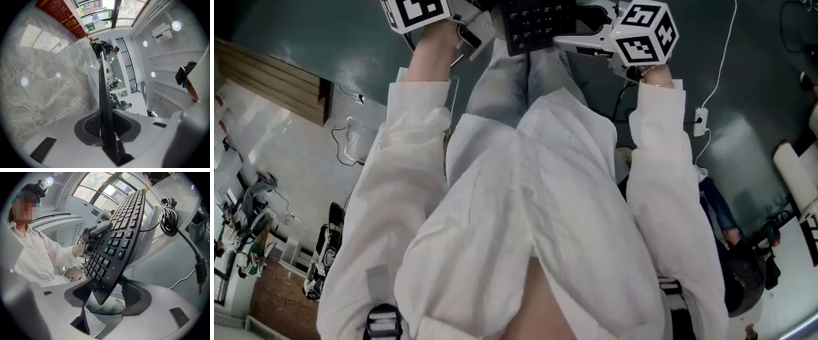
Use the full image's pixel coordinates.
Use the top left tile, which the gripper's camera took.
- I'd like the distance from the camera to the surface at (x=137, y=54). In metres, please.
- 4.666 m.
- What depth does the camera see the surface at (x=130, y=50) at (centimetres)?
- 457.9 cm.
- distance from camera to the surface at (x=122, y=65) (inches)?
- 187.4 in.
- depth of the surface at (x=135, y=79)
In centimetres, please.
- 530.1 cm.
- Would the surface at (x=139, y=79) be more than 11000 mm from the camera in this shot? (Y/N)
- N.
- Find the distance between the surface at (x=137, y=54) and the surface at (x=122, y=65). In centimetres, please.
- 252.5 cm.
